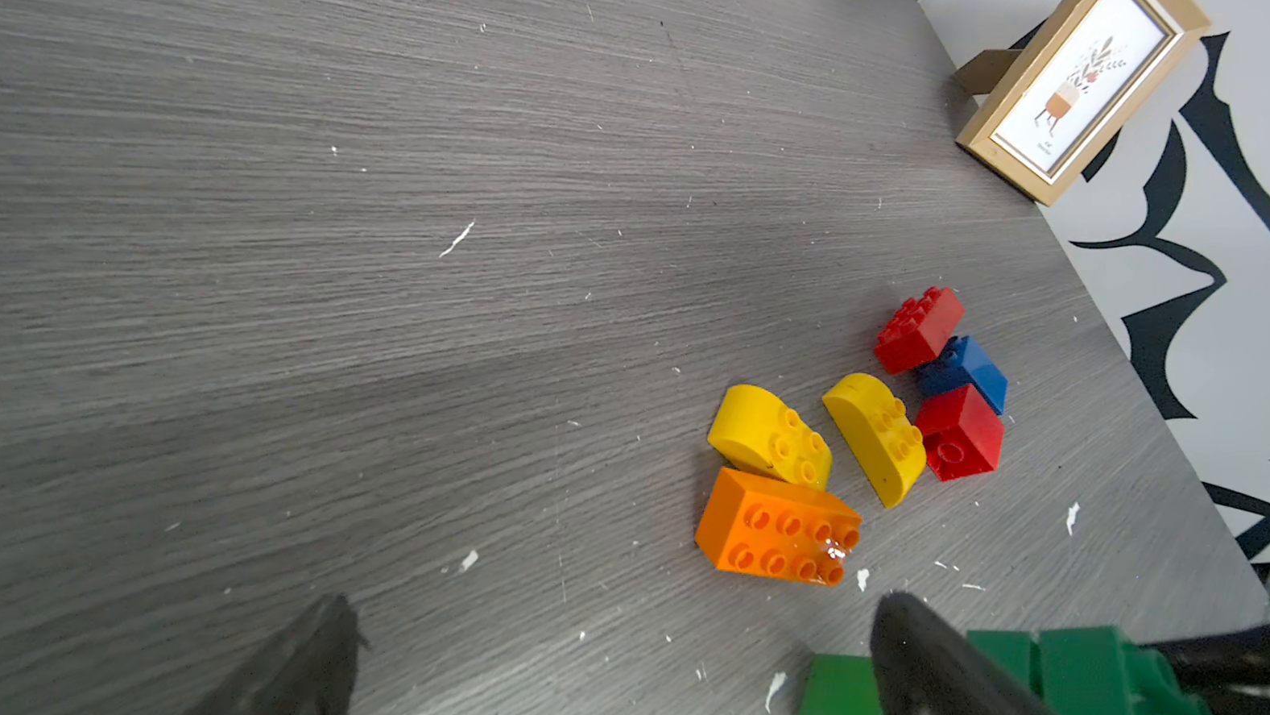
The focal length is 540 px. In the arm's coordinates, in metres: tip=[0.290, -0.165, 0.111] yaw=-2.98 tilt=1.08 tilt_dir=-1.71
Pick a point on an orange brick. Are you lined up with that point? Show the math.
Orange brick: at (776, 530)
Going straight down, the gripper lands at: (458, 645)
Error right in the picture ≈ 0.113 m
Error up in the picture ≈ 0.036 m
Picture right, in the arm's axes = (cos(yaw), sin(yaw)) = (cos(-2.98), sin(-2.98)) = (-0.987, -0.161)
Picture up, in the arm's axes = (-sin(yaw), cos(yaw)) = (0.161, -0.987)
Move = error right · picture right + error up · picture up = 0.113 · (-0.987, -0.161) + 0.036 · (0.161, -0.987) = (-0.106, -0.054) m
Target = tip + move = (0.290, -0.165) + (-0.106, -0.054) = (0.184, -0.219) m
Distance to move = √((-0.106)² + (-0.054)²) = 0.119 m
Lined up (within 0.02 m)? 0.119 ≥ 0.02, so no
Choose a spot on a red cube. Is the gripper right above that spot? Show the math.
Red cube: at (958, 423)
Going straight down, the gripper lands at: (458, 645)
Error right in the picture ≈ 0.254 m
Error up in the picture ≈ 0.100 m
Picture right, in the arm's axes = (cos(yaw), sin(yaw)) = (cos(-2.98), sin(-2.98)) = (-0.987, -0.161)
Picture up, in the arm's axes = (-sin(yaw), cos(yaw)) = (0.161, -0.987)
Move = error right · picture right + error up · picture up = 0.254 · (-0.987, -0.161) + 0.100 · (0.161, -0.987) = (-0.235, -0.140) m
Target = tip + move = (0.290, -0.165) + (-0.235, -0.140) = (0.055, -0.305) m
Distance to move = √((-0.235)² + (-0.140)²) = 0.274 m
Lined up (within 0.02 m)? 0.274 ≥ 0.02, so no
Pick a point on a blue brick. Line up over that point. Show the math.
Blue brick: at (964, 366)
Going straight down, the gripper lands at: (458, 645)
Error right in the picture ≈ 0.277 m
Error up in the picture ≈ 0.137 m
Picture right, in the arm's axes = (cos(yaw), sin(yaw)) = (cos(-2.98), sin(-2.98)) = (-0.987, -0.161)
Picture up, in the arm's axes = (-sin(yaw), cos(yaw)) = (0.161, -0.987)
Move = error right · picture right + error up · picture up = 0.277 · (-0.987, -0.161) + 0.137 · (0.161, -0.987) = (-0.251, -0.180) m
Target = tip + move = (0.290, -0.165) + (-0.251, -0.180) = (0.039, -0.345) m
Distance to move = √((-0.251)² + (-0.180)²) = 0.309 m
Lined up before moving (within 0.02 m)? 0.309 ≥ 0.02, so no
